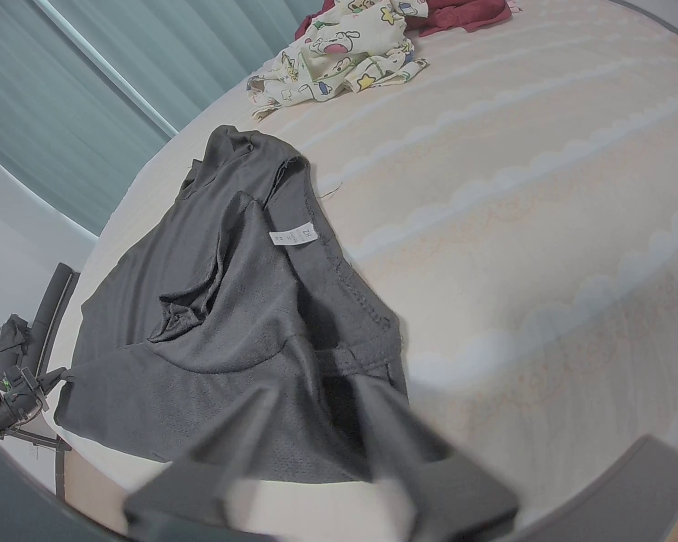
Between pixel (123, 101) and pixel (304, 132), the object deeper in the scene is pixel (123, 101).
Pixel (301, 73) sits 25 centimetres from the camera.
Pixel (458, 425) sits 8 centimetres from the camera.
